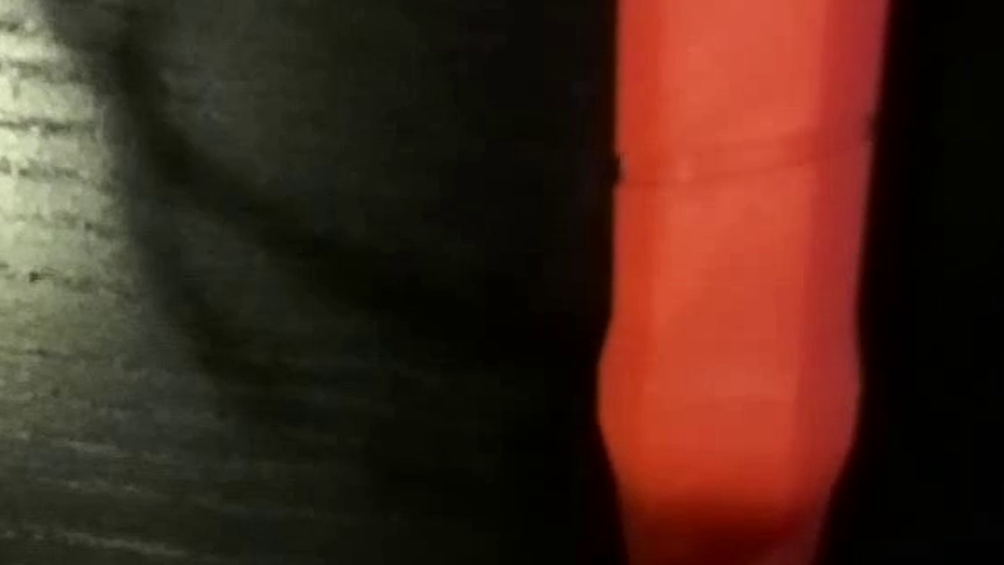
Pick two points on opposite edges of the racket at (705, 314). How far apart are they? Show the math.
Physical span ≈ 2.7 cm
Edges: (609, 310), (858, 321)
Apparent span = √((858 − 609)² + (321 − 310)²) = 249 px
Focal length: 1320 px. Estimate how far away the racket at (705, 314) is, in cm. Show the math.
Depth = focal length × physical span ÷ apparent span = 1320 × 2.7 ÷ 249 = 14.3 cm
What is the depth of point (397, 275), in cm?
17.3
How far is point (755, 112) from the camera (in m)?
0.133
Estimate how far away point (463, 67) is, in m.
0.163
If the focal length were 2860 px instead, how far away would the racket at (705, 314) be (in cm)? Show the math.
Depth = focal length × physical span ÷ apparent span = 2860 × 2.7 ÷ 249 = 31.0 cm
